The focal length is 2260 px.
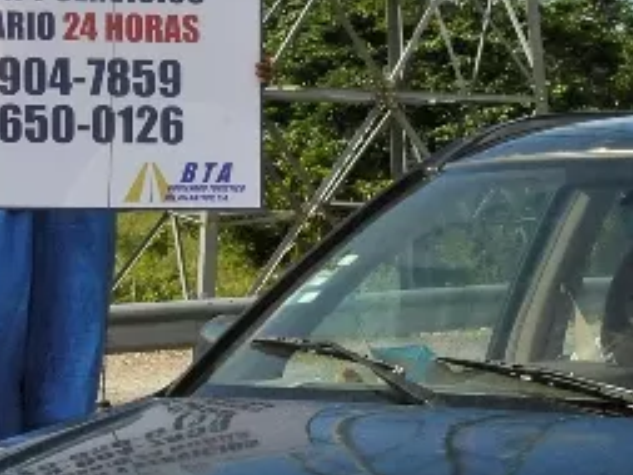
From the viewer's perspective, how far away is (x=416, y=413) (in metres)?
3.93

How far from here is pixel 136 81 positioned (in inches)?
321

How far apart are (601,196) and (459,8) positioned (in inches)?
1122

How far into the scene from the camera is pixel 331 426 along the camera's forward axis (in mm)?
3886

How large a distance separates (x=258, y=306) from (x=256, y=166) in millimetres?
3618

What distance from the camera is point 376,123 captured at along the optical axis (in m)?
22.1

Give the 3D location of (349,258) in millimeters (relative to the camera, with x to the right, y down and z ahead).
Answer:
(70, 45, 4853)

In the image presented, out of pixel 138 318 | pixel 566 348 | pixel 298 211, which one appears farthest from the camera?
pixel 298 211

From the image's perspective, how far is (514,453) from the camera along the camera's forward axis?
3561 mm

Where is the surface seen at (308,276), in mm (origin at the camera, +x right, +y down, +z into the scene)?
(-15, 83, 4843)

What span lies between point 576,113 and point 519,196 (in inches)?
21.7

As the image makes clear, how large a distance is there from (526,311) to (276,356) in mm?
703

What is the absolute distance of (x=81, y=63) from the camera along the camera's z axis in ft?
26.5

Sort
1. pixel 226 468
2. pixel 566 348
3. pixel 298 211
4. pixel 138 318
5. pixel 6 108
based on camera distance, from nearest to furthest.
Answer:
pixel 226 468
pixel 566 348
pixel 6 108
pixel 138 318
pixel 298 211

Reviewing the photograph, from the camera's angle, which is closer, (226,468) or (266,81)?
(226,468)

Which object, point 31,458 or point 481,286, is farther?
point 481,286

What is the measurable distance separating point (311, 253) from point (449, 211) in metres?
0.34

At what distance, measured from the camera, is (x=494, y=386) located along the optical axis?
4.04 metres

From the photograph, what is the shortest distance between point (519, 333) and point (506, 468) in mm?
1450

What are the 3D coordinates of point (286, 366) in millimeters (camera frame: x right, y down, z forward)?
(-58, 251, 4430)

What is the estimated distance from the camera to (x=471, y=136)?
5147 mm

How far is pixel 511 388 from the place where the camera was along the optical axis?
400 cm

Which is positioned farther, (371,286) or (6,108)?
(6,108)
